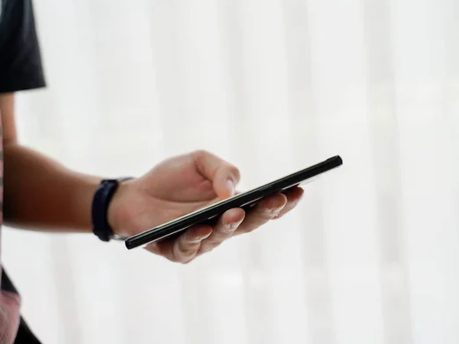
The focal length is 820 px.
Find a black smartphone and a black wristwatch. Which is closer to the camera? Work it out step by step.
Black smartphone: pixel (232, 203), depth ~ 53.9 cm
Black wristwatch: pixel (103, 208), depth ~ 67.2 cm
Depths: 53.9 < 67.2
Closer: black smartphone
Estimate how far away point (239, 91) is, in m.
0.855
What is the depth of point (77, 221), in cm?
68.7
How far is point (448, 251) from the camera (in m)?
0.847
